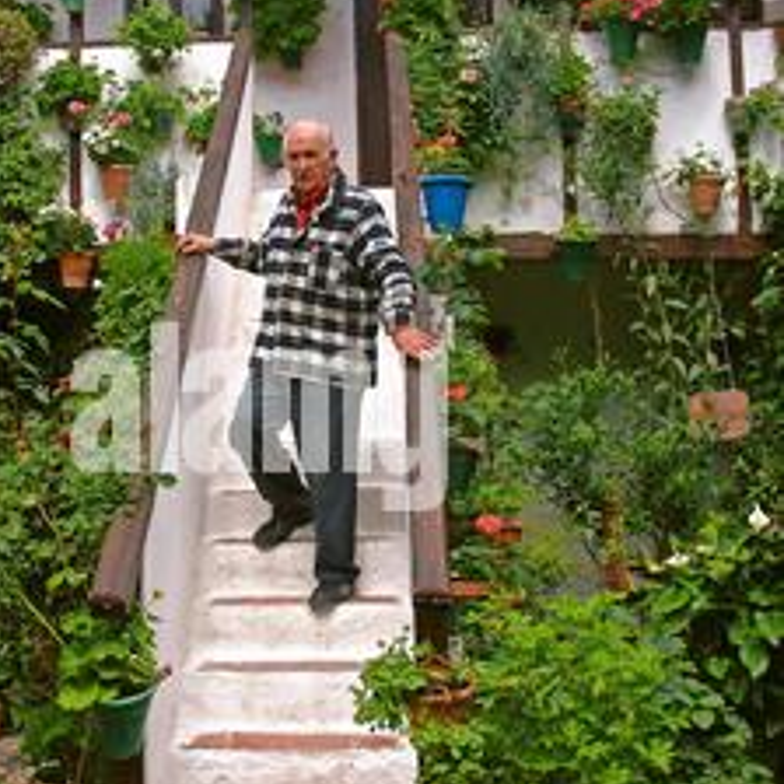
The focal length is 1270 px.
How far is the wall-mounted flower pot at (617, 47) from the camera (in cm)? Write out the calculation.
Edges: (622, 20), (622, 70)
Actual size ≈ 30.2 cm
Size in pixels = 70 - 20 = 50 px
Distance = focal length * actual size / size in pixels = 1270 * 30.2 / 50 = 767.1 cm
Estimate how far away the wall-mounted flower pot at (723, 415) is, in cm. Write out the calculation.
Edges: (688, 415), (751, 415)
Actual size ≈ 35.6 cm
Size in pixels = 751 - 688 = 63 px
Distance = focal length * actual size / size in pixels = 1270 * 35.6 / 63 = 717.7 cm
